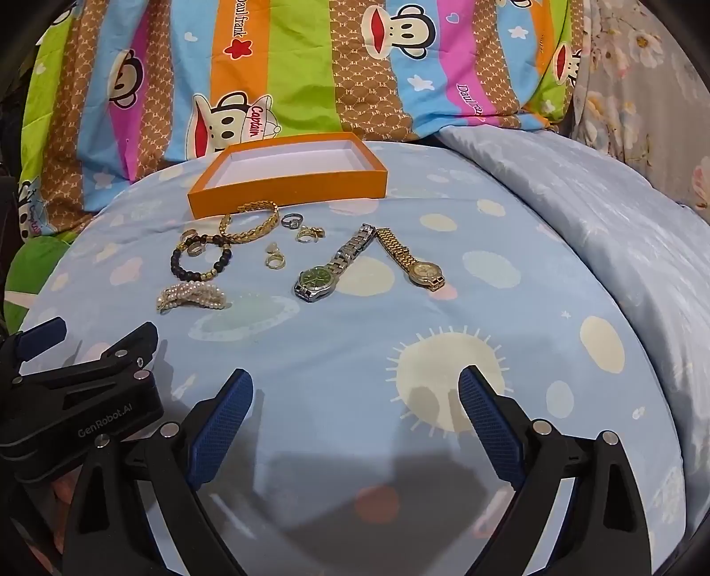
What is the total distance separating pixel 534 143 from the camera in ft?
1.43

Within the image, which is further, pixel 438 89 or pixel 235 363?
pixel 438 89

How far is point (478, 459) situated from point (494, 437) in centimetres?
4.0

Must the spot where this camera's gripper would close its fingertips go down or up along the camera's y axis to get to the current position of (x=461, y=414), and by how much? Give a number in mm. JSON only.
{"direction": "down", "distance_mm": 21}

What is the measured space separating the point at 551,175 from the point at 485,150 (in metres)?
0.11

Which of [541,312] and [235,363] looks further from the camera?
[541,312]

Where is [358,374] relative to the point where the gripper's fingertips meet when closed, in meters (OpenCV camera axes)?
(0.000, 0.003, 0.009)

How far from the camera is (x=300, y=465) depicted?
105mm

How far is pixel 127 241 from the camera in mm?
232

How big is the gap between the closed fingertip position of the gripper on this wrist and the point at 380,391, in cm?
1.5

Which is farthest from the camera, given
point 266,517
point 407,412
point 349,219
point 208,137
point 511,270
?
point 208,137

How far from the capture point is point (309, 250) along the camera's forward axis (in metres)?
0.21

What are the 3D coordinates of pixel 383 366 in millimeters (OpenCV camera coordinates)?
(14, 36, 141)

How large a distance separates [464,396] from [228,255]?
0.19 m

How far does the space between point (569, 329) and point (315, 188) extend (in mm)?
258

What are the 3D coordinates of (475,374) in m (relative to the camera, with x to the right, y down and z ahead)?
(0.048, 0.031, 0.102)

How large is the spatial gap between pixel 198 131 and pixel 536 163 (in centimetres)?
66.2

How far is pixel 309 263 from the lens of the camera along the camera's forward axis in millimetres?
199

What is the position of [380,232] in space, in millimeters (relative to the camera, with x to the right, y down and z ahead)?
(20, -54, 223)

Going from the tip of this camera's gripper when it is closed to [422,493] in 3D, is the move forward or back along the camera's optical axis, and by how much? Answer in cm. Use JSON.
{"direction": "back", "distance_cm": 3.3}

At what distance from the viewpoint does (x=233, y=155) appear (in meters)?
0.37

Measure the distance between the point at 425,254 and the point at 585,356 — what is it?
0.483ft

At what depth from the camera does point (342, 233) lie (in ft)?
0.74

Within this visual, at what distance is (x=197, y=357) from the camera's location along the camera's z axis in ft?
0.46

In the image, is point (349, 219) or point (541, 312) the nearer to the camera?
point (541, 312)

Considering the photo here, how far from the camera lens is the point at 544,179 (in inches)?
11.48

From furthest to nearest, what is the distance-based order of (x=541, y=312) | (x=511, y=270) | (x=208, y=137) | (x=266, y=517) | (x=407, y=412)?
(x=208, y=137) > (x=511, y=270) > (x=541, y=312) > (x=407, y=412) > (x=266, y=517)
